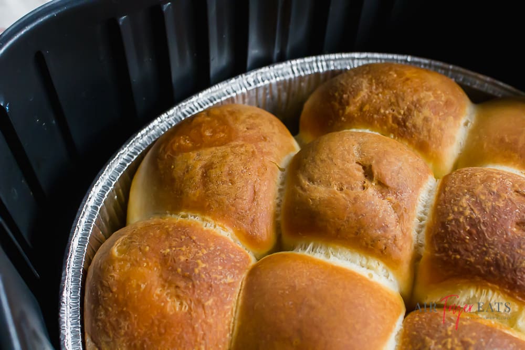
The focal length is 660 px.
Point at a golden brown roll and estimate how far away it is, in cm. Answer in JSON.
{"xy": [394, 110], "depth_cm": 23.1}
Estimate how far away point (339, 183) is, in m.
0.21
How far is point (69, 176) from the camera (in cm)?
25.5
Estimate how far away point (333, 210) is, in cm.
20.4
